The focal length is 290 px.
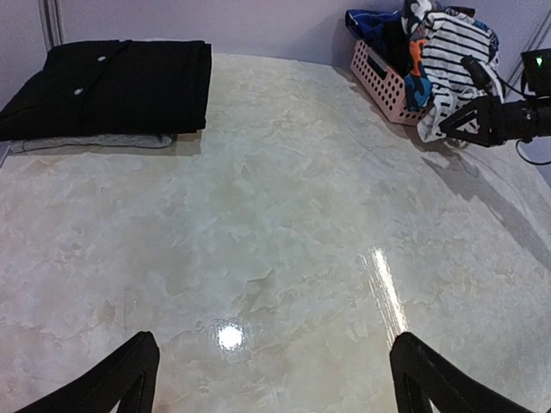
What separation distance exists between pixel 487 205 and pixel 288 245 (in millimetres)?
364

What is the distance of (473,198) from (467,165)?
0.298ft

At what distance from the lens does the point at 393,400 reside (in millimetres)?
200

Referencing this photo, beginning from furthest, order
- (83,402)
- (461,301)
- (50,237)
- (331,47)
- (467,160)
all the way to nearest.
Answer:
(331,47) > (467,160) > (461,301) > (50,237) > (83,402)

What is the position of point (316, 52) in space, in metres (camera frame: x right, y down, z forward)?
(0.090, -0.315, 0.555)

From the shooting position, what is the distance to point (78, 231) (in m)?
0.237

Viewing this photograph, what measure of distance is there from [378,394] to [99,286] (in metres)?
0.256

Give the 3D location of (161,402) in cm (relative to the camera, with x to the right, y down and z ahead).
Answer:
(-8.3, 14.7, 17.1)

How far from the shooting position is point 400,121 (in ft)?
1.538

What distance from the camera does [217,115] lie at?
38.0 cm

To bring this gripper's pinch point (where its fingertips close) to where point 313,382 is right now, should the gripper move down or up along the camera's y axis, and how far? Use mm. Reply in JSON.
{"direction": "down", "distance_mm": 92}

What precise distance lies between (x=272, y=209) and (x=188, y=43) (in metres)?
0.305

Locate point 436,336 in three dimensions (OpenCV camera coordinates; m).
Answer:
(0.166, 0.136, 0.244)

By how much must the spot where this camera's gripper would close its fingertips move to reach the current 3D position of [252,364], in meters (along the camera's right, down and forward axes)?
(-0.016, 0.074, 0.112)

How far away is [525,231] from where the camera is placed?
15.17 inches

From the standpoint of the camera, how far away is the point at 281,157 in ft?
1.156

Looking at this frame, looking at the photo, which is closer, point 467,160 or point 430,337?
point 430,337

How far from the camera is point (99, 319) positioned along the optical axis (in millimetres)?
197

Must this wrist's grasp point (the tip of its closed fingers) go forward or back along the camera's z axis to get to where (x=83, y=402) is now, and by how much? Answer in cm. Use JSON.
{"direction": "back", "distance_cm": 4.4}

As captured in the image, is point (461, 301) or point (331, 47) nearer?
point (461, 301)

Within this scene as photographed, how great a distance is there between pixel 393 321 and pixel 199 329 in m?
0.177

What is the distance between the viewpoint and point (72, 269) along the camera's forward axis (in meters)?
0.214

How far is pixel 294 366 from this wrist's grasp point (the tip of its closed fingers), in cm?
14.2

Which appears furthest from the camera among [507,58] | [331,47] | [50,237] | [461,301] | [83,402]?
[507,58]

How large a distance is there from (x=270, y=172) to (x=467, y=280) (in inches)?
10.86

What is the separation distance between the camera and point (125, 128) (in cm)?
28.6

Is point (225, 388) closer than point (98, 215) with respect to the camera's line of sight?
Yes
